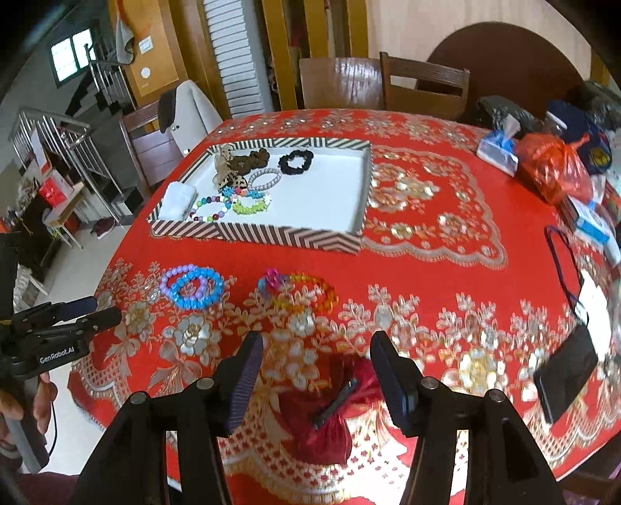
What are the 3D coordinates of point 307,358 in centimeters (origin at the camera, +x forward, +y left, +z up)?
(21.7, 0.5, -7.8)

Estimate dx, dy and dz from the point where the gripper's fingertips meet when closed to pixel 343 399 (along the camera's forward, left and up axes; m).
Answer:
(0.047, -0.024, -0.065)

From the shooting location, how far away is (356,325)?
0.756 feet

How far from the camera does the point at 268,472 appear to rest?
158 mm

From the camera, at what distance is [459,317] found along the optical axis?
221 millimetres

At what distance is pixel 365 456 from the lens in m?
0.161

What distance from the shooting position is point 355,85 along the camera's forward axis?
0.767 meters

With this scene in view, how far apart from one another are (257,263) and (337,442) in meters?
0.213

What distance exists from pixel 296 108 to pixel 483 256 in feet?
3.620

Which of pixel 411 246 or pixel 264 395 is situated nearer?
pixel 264 395

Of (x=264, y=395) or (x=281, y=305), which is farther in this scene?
(x=281, y=305)

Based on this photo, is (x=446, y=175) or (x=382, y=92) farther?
(x=382, y=92)

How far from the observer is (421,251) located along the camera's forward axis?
0.271 metres

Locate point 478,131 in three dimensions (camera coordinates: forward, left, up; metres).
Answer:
(0.486, -0.489, 0.426)

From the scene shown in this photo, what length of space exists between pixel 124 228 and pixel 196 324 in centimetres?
214.0

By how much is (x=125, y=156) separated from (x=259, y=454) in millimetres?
2790

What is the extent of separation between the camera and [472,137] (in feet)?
1.511

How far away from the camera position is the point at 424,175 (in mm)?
358

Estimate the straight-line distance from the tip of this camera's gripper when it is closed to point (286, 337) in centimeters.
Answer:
10.7

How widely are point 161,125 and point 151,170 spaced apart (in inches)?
9.57

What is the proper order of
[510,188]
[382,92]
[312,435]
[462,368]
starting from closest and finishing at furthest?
1. [312,435]
2. [462,368]
3. [510,188]
4. [382,92]

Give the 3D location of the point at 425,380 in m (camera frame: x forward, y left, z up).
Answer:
(0.075, -0.042, -0.038)

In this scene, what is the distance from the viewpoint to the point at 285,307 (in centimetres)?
24.9

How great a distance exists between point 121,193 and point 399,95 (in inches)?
92.17

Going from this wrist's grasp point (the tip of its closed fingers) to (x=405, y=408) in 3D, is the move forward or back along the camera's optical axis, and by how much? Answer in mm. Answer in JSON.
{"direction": "back", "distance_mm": 61}

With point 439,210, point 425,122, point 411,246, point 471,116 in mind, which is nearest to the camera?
point 411,246

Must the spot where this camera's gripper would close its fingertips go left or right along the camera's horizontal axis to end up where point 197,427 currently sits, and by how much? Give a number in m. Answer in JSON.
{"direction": "left", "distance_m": 0.034}
